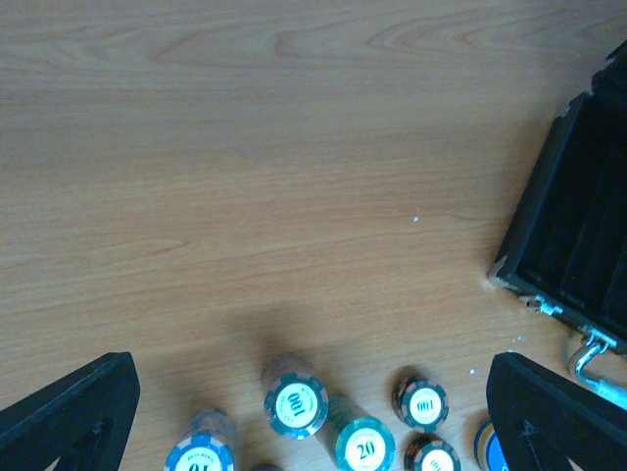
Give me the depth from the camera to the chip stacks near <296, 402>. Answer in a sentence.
The depth of the chip stacks near <296, 402> is 236 millimeters.
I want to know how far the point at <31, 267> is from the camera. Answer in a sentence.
The point at <31, 267> appears at a camera distance of 287 millimeters.
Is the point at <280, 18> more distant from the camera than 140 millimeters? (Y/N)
Y
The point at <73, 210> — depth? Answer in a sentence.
The point at <73, 210> appears at a camera distance of 299 millimeters.
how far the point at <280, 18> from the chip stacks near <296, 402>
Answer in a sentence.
The point at <280, 18> and the chip stacks near <296, 402> sit about 332 millimeters from each other.
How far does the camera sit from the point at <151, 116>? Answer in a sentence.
Measured from the camera, the point at <151, 116> is 322 millimeters away.
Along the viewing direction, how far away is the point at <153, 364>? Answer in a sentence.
Looking through the camera, the point at <153, 364> is about 289 millimeters away.
